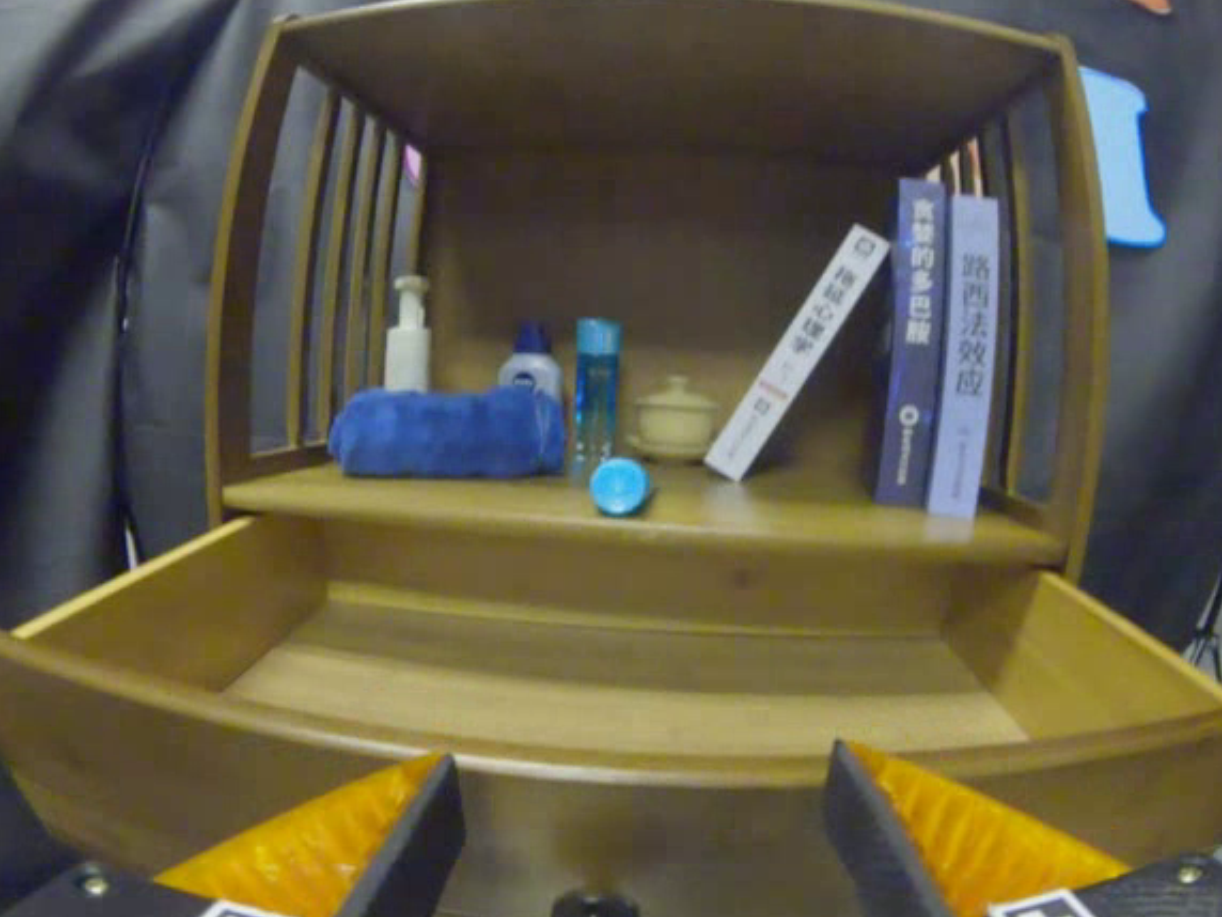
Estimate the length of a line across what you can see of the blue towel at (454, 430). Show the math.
Real span: about 16.7 cm
Edges: (330, 430), (565, 430)
Span in pixels = 565 - 330 = 235 px
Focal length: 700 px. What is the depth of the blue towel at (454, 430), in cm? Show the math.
Depth = focal length * real span / span in pixels = 700 * 16.7 / 235 = 49.7 cm
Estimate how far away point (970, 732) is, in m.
0.36
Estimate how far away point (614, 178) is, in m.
0.66
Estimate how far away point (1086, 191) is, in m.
0.32
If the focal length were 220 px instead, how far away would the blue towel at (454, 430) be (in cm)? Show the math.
Depth = focal length * real span / span in pixels = 220 * 16.7 / 235 = 15.6 cm
